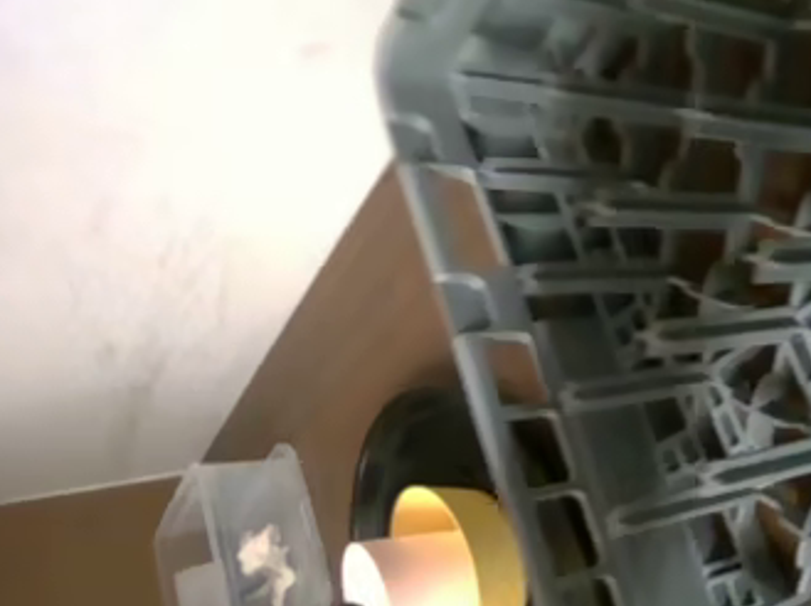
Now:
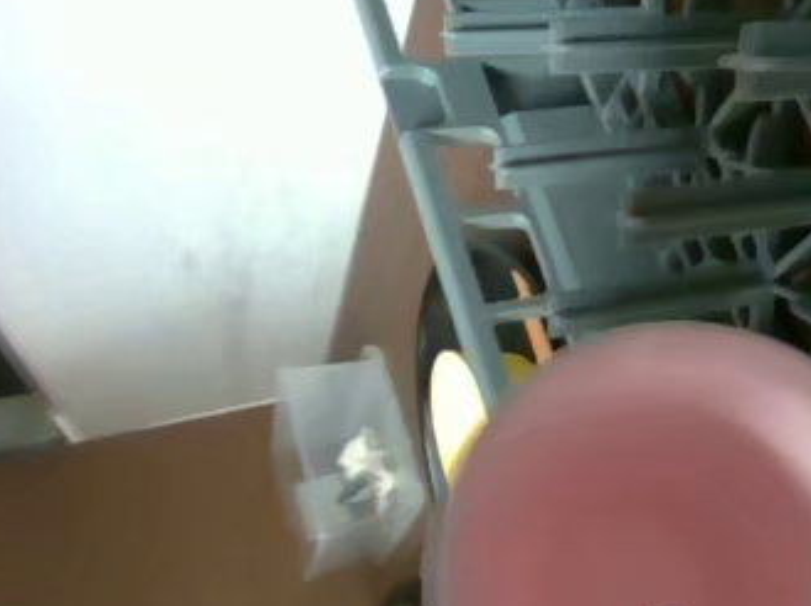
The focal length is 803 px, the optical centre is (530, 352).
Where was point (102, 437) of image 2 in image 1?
out of view
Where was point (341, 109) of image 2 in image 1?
[300, 231]
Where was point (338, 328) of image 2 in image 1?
[236, 416]
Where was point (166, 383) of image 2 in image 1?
[39, 460]
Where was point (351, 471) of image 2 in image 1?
[249, 567]
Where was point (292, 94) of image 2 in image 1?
[259, 217]
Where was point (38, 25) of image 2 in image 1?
[40, 146]
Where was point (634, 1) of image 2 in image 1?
[649, 245]
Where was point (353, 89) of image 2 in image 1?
[316, 216]
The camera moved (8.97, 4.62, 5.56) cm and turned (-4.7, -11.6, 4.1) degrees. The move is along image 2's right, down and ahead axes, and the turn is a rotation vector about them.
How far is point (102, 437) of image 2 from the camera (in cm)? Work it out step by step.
Match in image 1: out of view, so can't triangulate
Depth by eye: about 118.5 cm
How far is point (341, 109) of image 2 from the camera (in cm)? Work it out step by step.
Match in image 1: (300, 231)
Lens distortion: small
Without the rotation = (300, 231) rotated by (4.7, 11.6, -4.1) degrees = (456, 179)
Disparity in x = 456 - 341 = 115 px
Pixels from centre = 456 - 530 = -74 px
Depth = (focal length * move right - pixels from centre * move ahead) / disparity = (803 * 8.97 - (-74) * 5.56) / 115 = (7202.91 - (-411.44)) / 115 = 7614.35 / 115 = 66.2 cm
